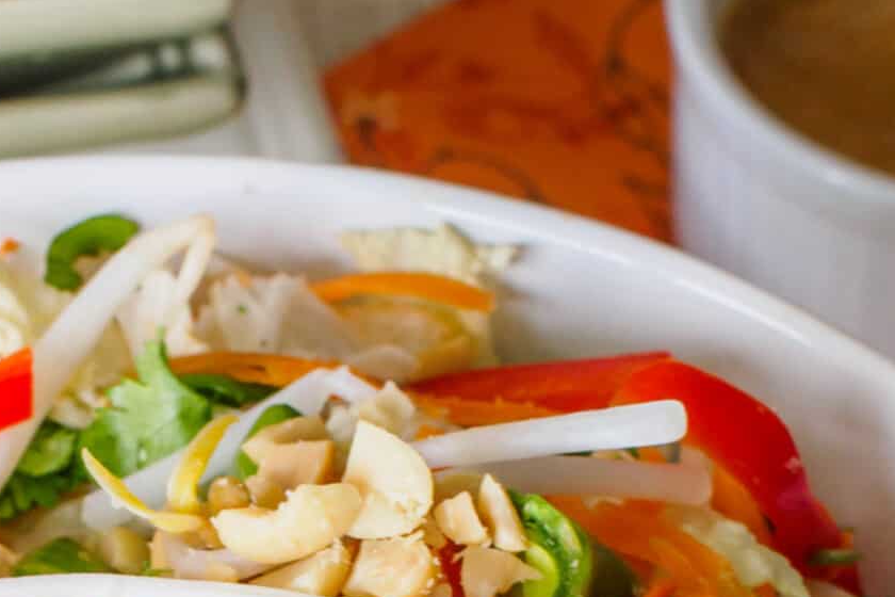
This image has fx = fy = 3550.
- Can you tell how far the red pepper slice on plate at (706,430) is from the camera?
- It's roughly 0.417 m from the lens.
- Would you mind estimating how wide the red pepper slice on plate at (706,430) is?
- Just about 0.009 m.
